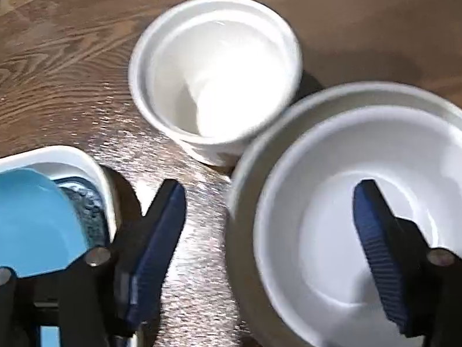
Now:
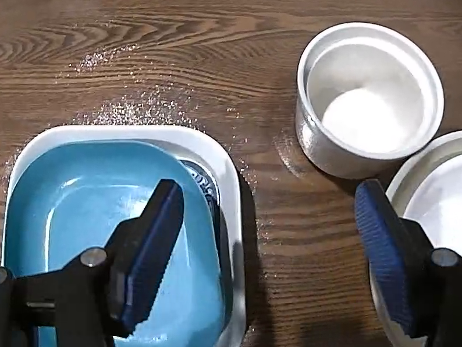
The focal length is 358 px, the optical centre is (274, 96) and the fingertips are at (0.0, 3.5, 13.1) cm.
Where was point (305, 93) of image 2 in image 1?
[143, 93]
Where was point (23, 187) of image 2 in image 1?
out of view
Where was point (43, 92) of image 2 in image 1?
out of view
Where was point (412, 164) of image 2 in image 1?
[266, 138]
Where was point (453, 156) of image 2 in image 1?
[325, 121]
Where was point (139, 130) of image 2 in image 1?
[23, 157]
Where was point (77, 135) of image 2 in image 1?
out of view
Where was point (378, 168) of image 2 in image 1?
[235, 151]
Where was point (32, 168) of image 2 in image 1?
out of view
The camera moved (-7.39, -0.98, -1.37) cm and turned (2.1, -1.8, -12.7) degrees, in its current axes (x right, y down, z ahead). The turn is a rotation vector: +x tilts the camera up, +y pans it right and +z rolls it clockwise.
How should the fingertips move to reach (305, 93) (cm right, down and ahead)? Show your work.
In image 1: (143, 93)
Lens distortion: small
With the camera's turn undone = (143, 93) rotated by (-2.1, 1.8, 12.7) degrees = (158, 79)
Parallax in x = 158 - 305 = -147 px
Pixels from centre = 158 - 274 = -116 px
Depth = (focal length * move right - pixels from centre * move ahead) / parallax = (358 * (-7.39) - (-116) * (-1.37)) / (-147) = (-2645.62 - 158.92) / (-147) = -2804.54 / (-147) = 19.1 cm
Right of the camera = (x - centre x) * depth / focal length = (305 - 274) * 19.1 / 358 = 1.7 cm
Down from the camera = (y - centre y) * depth / focal length = (93 - 96) * 19.1 / 358 = -0.2 cm
Offset = (right, down, depth) - fingertips = (1.7, -0.2, 19.1) - (0.0, 3.5, 13.1) = (1.7, -3.7, 6.0) cm
If I closed now, would that point be between the fingertips? no
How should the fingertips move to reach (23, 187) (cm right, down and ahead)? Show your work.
In image 1: out of view, so can't triangulate
Depth by eye ≈ 17.2 cm
Right of the camera ≈ -15.2 cm
Down from the camera ≈ 5.5 cm
Offset = (right, down, depth) - fingertips = (-15.2, 5.5, 17.2) - (0.0, 3.5, 13.1) = (-15.2, 2.0, 4.1) cm
If I closed now, would that point be between the fingertips? no
